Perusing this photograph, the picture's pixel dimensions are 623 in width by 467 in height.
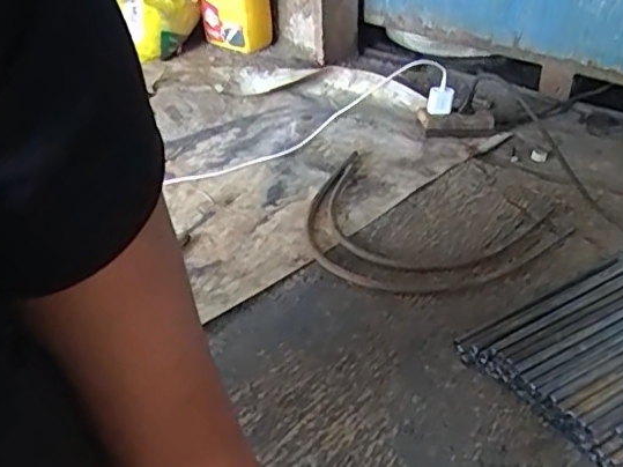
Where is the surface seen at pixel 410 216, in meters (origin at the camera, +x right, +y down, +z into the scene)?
(0.160, -0.027, 1.044)

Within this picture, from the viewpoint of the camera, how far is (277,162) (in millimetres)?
1203

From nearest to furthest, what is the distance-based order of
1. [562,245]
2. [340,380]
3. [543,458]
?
[543,458]
[340,380]
[562,245]

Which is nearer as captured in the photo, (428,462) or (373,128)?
(428,462)

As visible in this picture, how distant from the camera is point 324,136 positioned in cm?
128.7

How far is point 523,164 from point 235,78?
0.69 meters

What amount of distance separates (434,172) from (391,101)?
34.0 cm

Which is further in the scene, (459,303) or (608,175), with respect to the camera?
(608,175)

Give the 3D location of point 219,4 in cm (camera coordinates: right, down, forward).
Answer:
(-23.5, -58.6, 168.8)

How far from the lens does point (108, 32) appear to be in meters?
0.26

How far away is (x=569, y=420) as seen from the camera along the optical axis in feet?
2.10

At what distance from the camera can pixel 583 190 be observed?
1.04 meters

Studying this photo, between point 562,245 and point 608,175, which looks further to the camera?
point 608,175

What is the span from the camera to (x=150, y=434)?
30.0cm

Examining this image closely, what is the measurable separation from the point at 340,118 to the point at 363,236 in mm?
455

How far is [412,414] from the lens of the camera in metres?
0.70

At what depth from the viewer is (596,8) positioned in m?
1.33

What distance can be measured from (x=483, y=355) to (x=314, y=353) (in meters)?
0.20

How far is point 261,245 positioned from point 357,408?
1.156 feet

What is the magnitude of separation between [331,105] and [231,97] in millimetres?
218

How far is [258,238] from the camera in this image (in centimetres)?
100.5

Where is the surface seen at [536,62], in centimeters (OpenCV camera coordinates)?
(50.8, -38.4, 144.9)

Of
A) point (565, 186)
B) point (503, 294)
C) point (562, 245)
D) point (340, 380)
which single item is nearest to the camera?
point (340, 380)
